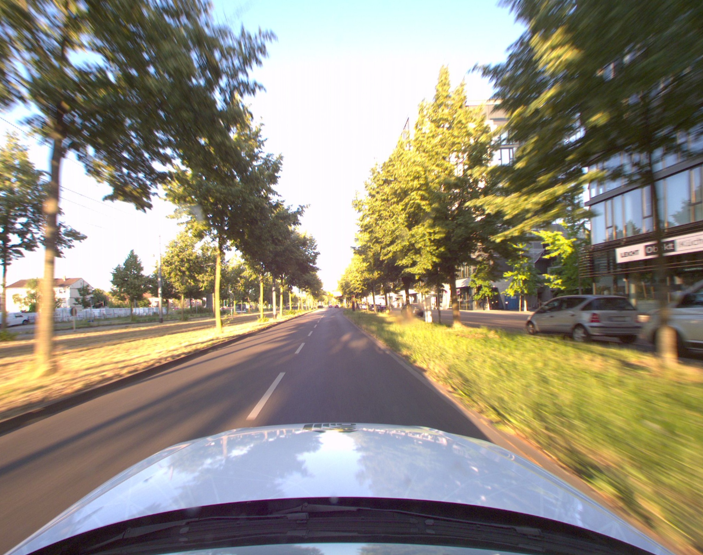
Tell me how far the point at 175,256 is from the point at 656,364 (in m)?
35.4

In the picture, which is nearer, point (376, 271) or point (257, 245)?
point (257, 245)

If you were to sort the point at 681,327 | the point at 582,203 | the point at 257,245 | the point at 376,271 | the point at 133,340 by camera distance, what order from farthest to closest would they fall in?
1. the point at 376,271
2. the point at 257,245
3. the point at 133,340
4. the point at 681,327
5. the point at 582,203

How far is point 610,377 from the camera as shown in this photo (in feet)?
19.8

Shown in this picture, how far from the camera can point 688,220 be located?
1975 centimetres

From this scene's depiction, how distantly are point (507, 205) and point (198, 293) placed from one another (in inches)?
2708

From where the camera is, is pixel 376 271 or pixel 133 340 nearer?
pixel 133 340

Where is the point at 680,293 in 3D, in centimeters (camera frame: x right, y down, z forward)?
(744, 40, 802)

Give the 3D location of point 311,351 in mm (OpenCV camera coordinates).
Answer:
(-1365, 2427, 10477)

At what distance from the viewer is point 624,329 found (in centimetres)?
1061

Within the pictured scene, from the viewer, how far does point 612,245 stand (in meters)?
23.9

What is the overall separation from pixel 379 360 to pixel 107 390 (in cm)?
609

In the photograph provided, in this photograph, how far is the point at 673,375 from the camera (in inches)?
243

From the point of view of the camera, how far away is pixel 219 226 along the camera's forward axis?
47.6ft

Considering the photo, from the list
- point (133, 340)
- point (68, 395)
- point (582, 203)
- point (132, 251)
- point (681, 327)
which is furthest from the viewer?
point (132, 251)

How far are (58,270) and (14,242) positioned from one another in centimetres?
1592

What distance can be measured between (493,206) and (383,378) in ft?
14.1

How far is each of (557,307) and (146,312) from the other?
253ft

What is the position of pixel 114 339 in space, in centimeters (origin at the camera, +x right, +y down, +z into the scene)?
(-1103, 281, 1402)

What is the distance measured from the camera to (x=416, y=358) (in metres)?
7.97

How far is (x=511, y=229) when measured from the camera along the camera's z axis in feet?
25.1

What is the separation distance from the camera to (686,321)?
7.91 metres

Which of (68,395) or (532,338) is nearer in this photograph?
(68,395)
